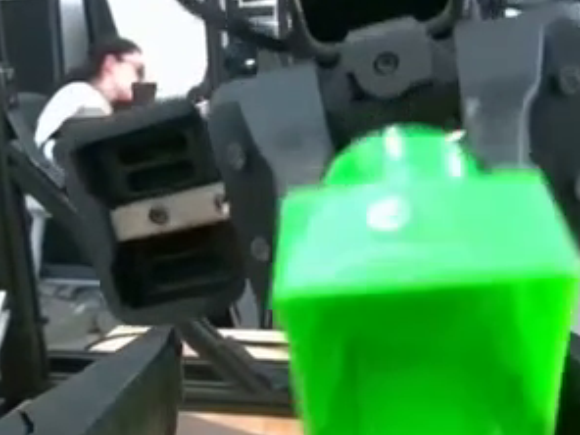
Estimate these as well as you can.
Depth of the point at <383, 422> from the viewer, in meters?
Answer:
The point at <383, 422> lies at roughly 0.072 m from the camera.
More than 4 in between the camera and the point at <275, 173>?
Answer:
yes
